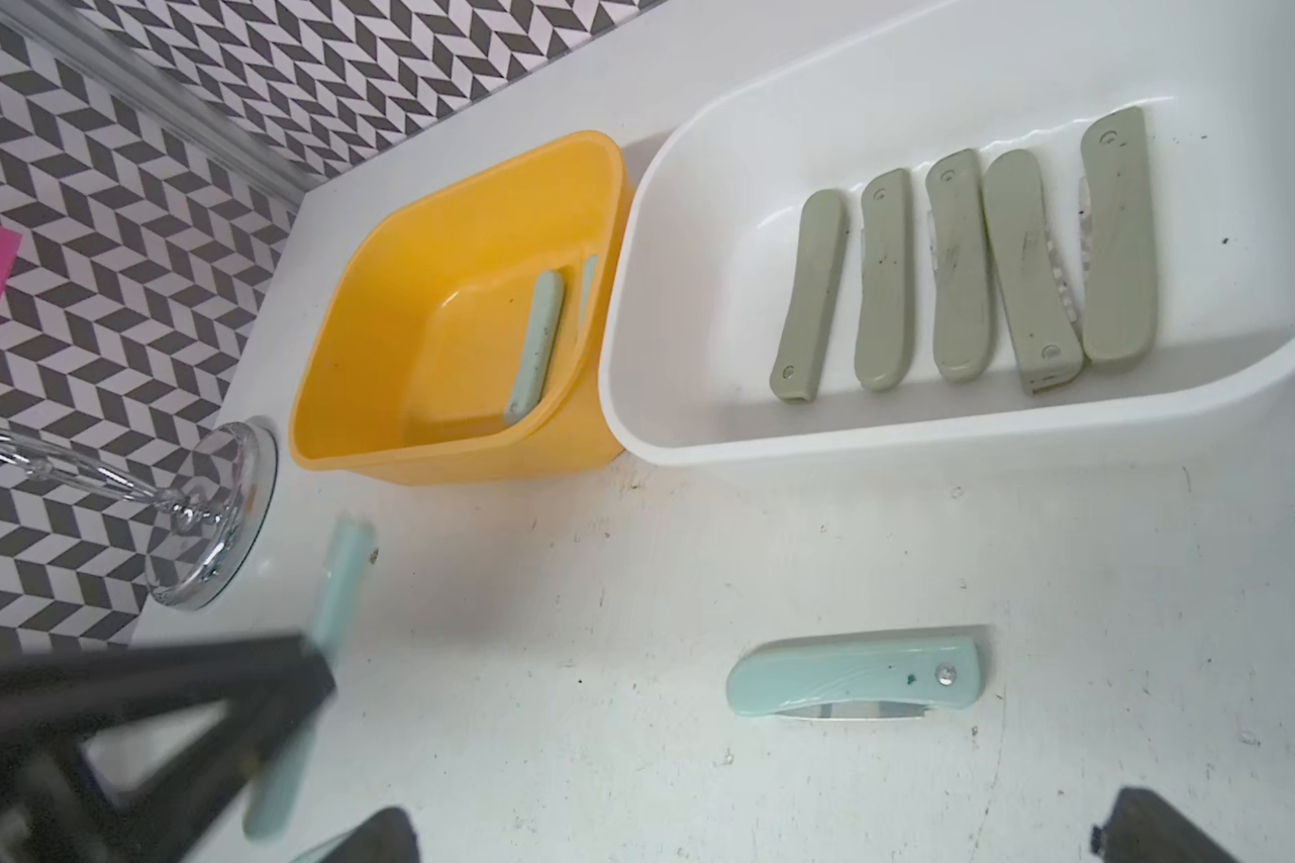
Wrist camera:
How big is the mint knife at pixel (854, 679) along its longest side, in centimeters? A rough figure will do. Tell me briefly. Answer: Estimated 10 cm.
